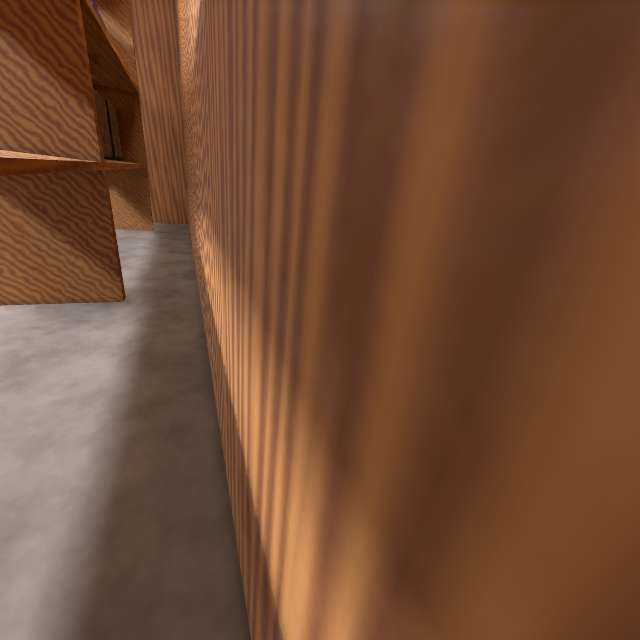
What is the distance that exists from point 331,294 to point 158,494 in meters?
0.871

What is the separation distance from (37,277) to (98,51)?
1660 millimetres

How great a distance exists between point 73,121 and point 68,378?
1.172 m

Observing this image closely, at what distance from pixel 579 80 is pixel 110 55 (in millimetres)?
3095

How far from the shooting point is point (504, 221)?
0.068 metres

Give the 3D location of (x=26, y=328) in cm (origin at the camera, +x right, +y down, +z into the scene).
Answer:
(-135.7, 3.9, 139.6)

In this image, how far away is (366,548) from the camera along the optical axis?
136 mm

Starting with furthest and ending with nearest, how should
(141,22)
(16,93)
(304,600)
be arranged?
1. (141,22)
2. (16,93)
3. (304,600)

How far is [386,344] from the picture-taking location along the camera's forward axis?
4.44 inches

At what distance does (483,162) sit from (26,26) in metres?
2.029

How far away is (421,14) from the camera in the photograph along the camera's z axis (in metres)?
0.087

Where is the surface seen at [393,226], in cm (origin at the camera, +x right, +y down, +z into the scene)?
(2.6, -3.2, 10.5)

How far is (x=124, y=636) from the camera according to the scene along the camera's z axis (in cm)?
53.2

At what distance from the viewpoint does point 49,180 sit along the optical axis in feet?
4.707

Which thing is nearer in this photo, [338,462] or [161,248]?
[338,462]

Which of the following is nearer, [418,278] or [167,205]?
[418,278]

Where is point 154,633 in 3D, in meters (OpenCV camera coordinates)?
(-0.296, 0.561, 0.540)

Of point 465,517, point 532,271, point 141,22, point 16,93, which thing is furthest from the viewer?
point 141,22

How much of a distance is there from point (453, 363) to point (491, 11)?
0.274ft

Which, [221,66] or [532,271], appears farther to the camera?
[221,66]

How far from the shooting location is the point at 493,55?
68mm

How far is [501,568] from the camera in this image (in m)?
0.074

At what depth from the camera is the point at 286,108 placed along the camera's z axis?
200mm
